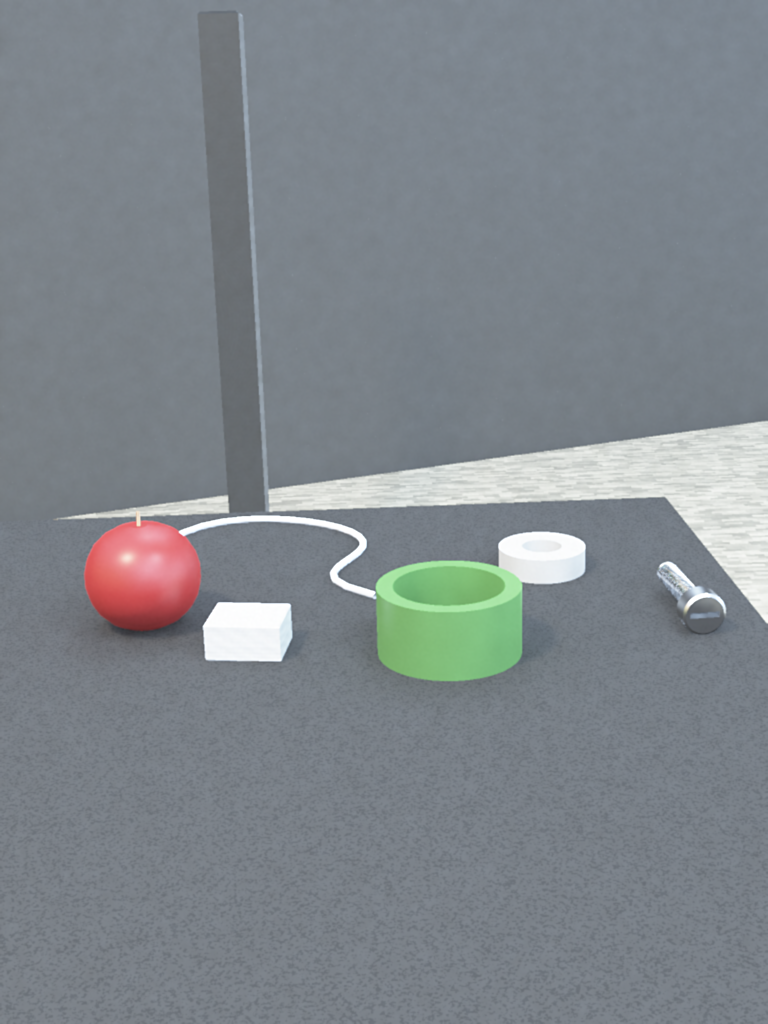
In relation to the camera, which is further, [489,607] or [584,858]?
[489,607]

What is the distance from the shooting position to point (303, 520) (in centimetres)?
122.5

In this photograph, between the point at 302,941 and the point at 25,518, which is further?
the point at 25,518

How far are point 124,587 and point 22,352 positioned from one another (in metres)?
2.720

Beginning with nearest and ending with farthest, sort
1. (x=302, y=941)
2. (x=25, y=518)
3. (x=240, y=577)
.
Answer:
(x=302, y=941) < (x=240, y=577) < (x=25, y=518)

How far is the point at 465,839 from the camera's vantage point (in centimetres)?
71.6

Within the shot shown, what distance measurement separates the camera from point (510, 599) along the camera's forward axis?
0.907m

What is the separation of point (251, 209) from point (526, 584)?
1504 millimetres

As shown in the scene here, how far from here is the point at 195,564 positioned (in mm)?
990

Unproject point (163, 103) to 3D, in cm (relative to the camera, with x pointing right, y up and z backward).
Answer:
(-55.6, 102.9, -350.2)

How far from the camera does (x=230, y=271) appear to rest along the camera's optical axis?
2.373 m

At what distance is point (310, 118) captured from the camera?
365.5cm

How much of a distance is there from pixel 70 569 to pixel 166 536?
184 mm

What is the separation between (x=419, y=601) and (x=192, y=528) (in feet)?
1.012

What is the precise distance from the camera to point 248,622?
36.98 inches

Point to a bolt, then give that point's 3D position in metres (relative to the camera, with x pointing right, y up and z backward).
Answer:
[693,601], at (0.213, -0.061, -0.955)

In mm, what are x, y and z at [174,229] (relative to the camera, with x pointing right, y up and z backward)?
(-542, 731, -3598)

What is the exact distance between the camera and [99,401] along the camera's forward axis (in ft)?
11.958
